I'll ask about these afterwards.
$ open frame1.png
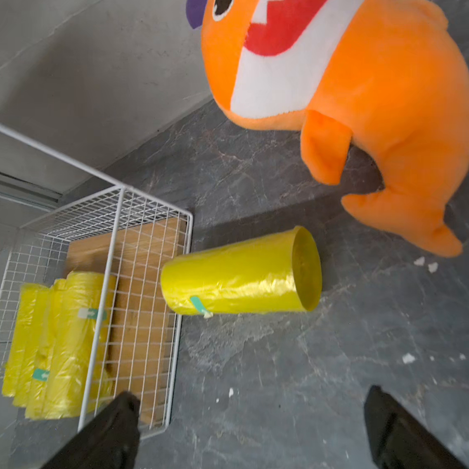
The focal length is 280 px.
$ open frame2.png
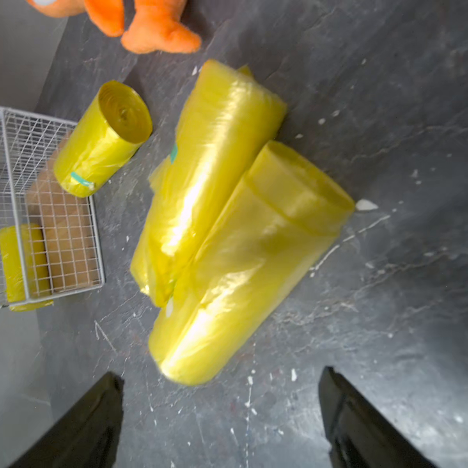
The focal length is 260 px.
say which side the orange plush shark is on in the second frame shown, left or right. left
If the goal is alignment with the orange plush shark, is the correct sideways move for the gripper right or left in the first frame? right
